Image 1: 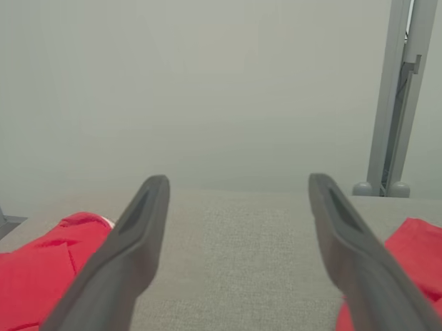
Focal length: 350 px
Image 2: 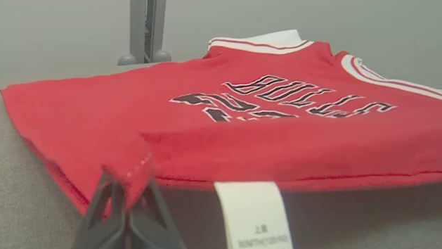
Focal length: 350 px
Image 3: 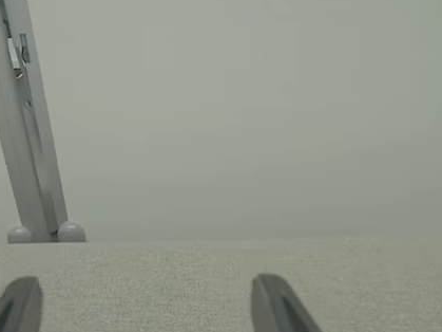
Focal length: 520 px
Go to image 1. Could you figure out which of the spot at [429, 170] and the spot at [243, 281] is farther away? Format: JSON {"answer": "spot at [429, 170]"}
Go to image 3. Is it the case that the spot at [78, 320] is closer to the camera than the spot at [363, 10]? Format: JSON {"answer": true}
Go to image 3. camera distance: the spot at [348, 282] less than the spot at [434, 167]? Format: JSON {"answer": true}
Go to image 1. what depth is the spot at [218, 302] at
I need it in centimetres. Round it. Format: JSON {"answer_cm": 30}
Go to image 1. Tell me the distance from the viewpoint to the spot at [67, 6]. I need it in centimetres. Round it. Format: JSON {"answer_cm": 66}
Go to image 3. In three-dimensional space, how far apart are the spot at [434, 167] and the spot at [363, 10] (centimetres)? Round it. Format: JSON {"answer_cm": 21}
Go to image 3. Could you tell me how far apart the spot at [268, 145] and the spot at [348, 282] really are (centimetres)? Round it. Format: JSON {"answer_cm": 32}
